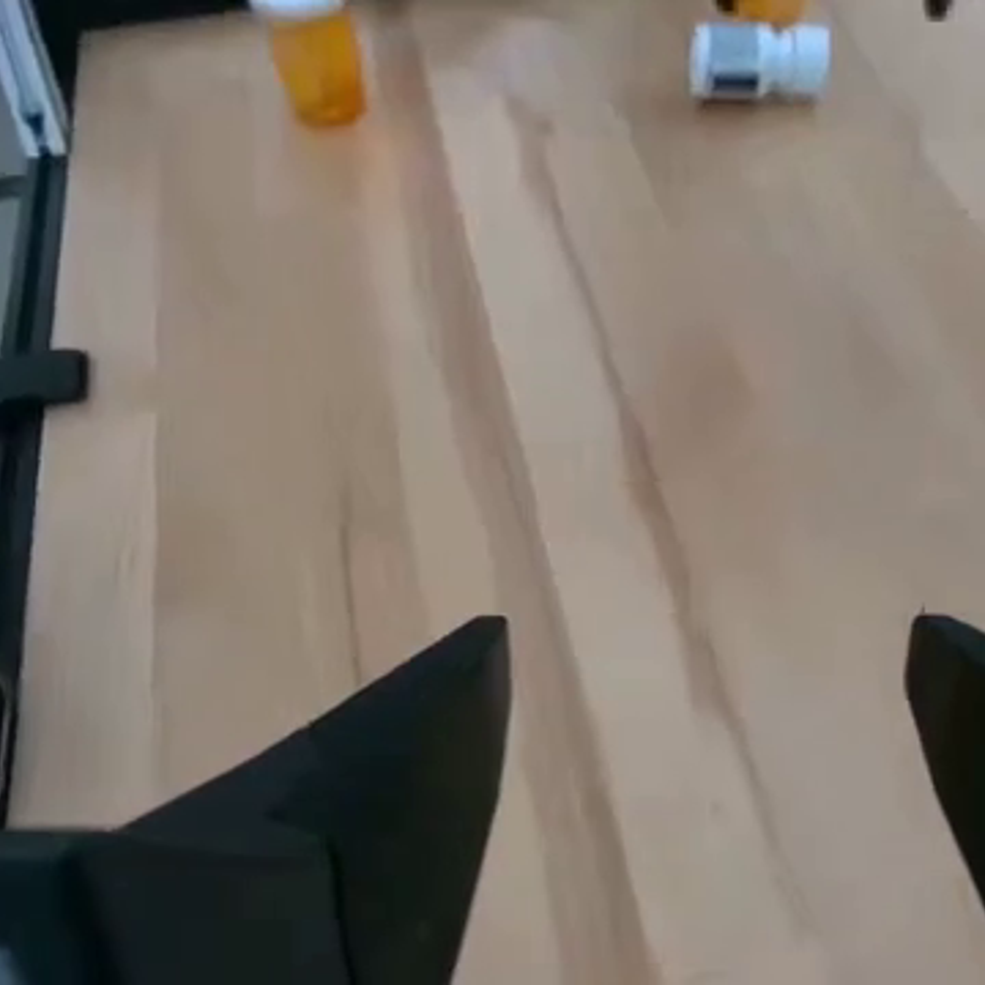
Q1. To keep a napkin apart from the orange medicine bottle located at (x=318, y=56), which side of the photo, right or left, should it be placed on?
A1. right

Q2. If tape were laid horizontally from the left edge of the picture, which would it reach only using more tape, the orange medicine bottle located at (x=318, y=56) or the white bottle located at (x=756, y=64)?
A2. the white bottle

Q3. Relative to the white bottle located at (x=756, y=64), is steering to the right a move away from or toward it?
A3. toward

